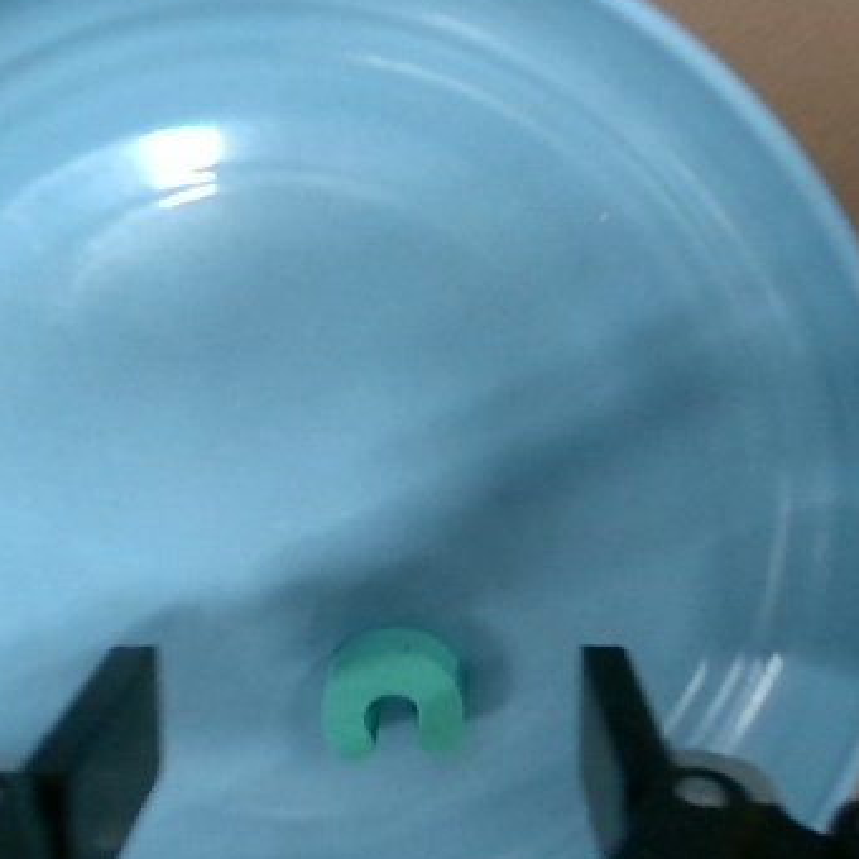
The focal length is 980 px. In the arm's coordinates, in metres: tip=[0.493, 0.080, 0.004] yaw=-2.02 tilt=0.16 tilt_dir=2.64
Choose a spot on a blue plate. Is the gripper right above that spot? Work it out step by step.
Blue plate: at (238, 274)
Where the gripper would land: (368, 686)
Gap right in the image ≈ -0.019 m
Gap up in the image ≈ 0.070 m
Image right, in the arm's axes = (cos(yaw), sin(yaw)) = (cos(-2.02), sin(-2.02)) = (-0.434, -0.901)
Image up, in the arm's axes = (-sin(yaw), cos(yaw)) = (0.901, -0.434)
Move = gap right · image right + gap up · image up = -0.019 · (-0.434, -0.901) + 0.070 · (0.901, -0.434) = (0.071, -0.013) m
New position = tip + move = (0.493, 0.080) + (0.071, -0.013) = (0.564, 0.067) m
Length of the move = √(0.071² + (-0.013)²) = 0.072 m
Lined up (within 0.02 m)? 0.072 ≥ 0.02, so no
